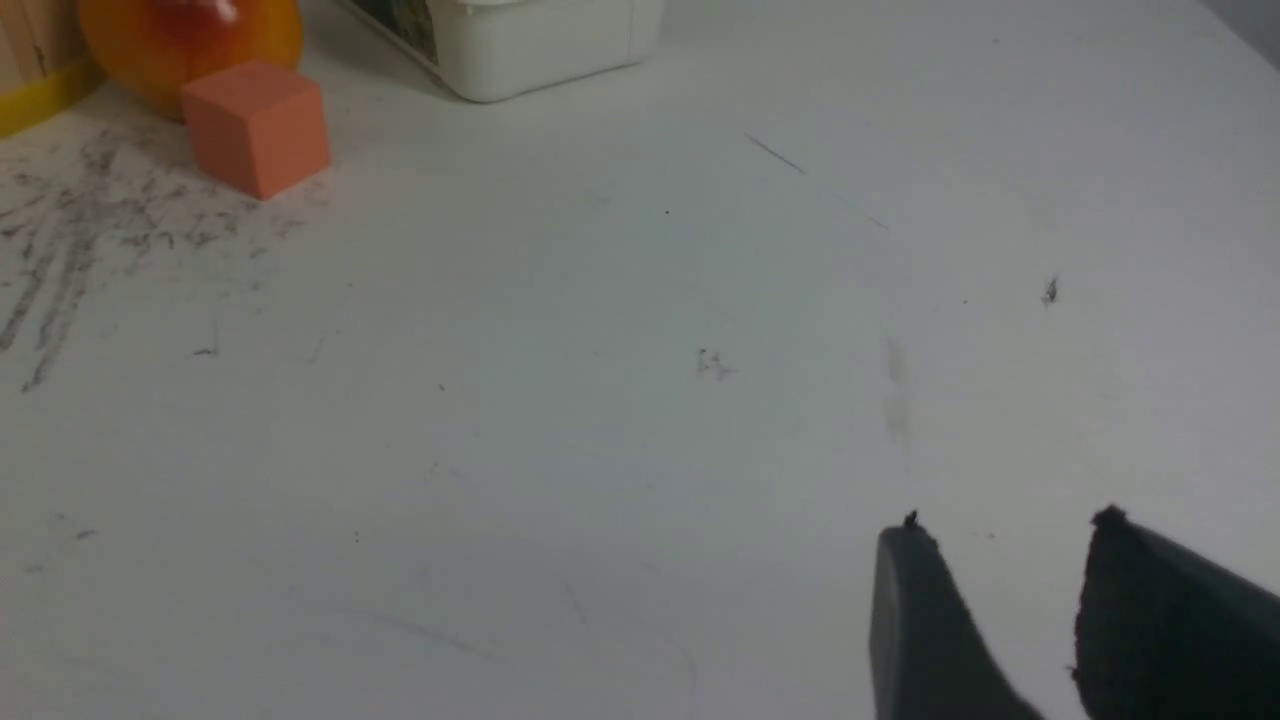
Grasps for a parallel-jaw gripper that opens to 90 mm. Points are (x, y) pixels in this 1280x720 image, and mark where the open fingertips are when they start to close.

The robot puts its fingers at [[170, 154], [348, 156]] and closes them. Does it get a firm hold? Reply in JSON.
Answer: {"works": true}

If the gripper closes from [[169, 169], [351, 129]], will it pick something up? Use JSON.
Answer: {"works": true}

